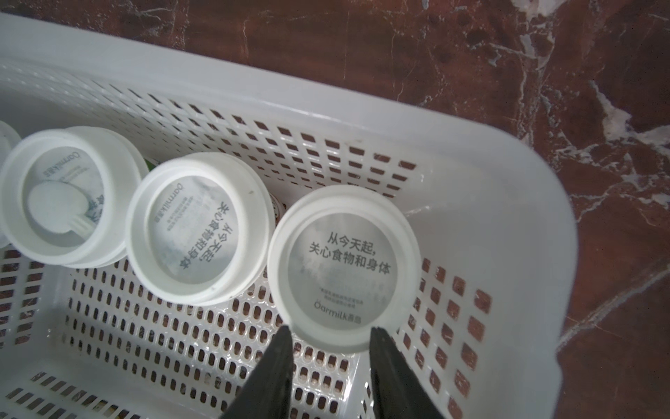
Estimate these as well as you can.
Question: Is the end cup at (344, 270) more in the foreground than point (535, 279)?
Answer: no

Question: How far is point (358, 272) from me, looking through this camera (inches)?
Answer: That's 4.2 inches.

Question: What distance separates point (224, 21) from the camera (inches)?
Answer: Looks like 7.8 inches.

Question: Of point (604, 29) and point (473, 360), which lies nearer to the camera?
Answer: point (473, 360)

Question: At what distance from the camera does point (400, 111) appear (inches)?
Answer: Somewhere near 3.2 inches.

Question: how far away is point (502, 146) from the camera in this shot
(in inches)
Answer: Its depth is about 3.0 inches.

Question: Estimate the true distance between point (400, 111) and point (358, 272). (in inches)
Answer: About 2.6 inches.

